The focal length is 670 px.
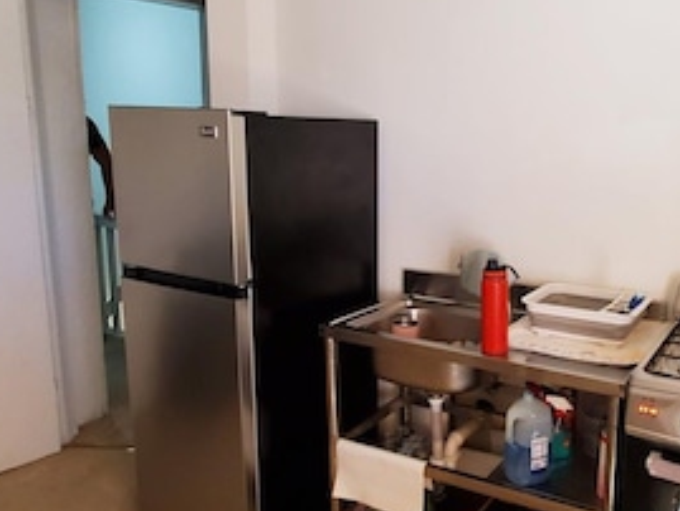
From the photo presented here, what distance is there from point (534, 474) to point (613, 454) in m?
0.28

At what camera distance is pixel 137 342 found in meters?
2.28

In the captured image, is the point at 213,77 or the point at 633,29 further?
the point at 213,77

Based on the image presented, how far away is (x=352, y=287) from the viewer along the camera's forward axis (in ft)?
7.66

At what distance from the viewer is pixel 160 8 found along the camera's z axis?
4836 mm

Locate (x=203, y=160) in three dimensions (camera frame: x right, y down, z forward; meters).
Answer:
(-0.35, -0.26, 1.93)

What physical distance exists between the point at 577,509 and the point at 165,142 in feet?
4.88

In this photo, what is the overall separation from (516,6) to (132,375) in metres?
1.68

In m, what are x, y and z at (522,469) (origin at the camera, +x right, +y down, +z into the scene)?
(0.49, 0.58, 1.74)

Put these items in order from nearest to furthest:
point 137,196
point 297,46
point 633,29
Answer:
1. point 633,29
2. point 137,196
3. point 297,46

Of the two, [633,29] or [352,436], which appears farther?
[352,436]

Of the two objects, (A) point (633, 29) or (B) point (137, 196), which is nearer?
(A) point (633, 29)

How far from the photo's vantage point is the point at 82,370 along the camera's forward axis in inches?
129

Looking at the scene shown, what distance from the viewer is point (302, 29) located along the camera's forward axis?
98.1 inches

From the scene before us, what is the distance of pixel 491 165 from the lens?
7.05ft

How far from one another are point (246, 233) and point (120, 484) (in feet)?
4.56

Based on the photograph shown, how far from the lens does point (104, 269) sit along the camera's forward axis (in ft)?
14.1

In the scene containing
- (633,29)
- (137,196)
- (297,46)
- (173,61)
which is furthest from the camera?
(173,61)

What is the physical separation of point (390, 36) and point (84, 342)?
1.93 m

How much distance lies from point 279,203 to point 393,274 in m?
0.62

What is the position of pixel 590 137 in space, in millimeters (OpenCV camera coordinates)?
(761, -359, 1925)

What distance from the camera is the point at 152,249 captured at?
2147 millimetres

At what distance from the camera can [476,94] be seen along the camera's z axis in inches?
84.1
